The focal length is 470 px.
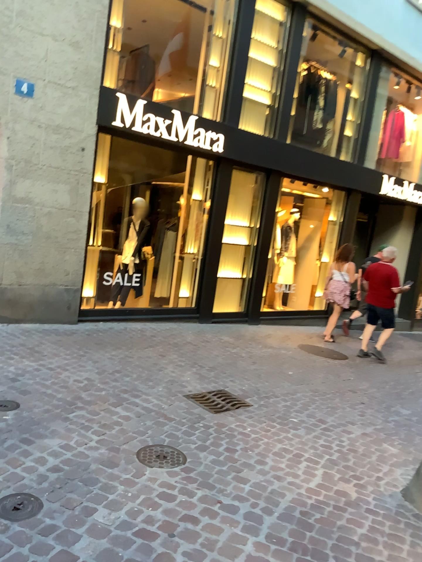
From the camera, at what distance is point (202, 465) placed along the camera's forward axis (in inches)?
107

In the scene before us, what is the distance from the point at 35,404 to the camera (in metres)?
3.17

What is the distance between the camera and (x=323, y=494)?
257cm

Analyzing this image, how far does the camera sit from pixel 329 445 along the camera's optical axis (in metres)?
3.31

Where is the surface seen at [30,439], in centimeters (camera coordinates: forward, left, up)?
(269, 103, -95)

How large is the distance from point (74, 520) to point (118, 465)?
0.54 metres

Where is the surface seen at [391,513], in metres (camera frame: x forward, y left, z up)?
(2.47, -0.96, -1.26)

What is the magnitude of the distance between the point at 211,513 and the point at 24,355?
8.32ft

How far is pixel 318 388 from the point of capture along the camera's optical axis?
463cm

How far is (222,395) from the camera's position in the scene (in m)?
4.08

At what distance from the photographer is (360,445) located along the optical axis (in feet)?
11.1

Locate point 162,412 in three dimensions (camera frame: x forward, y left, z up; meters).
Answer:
(3.44, 0.35, -1.02)

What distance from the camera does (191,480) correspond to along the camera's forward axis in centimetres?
252

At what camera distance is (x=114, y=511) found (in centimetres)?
213

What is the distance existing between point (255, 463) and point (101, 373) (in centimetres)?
174
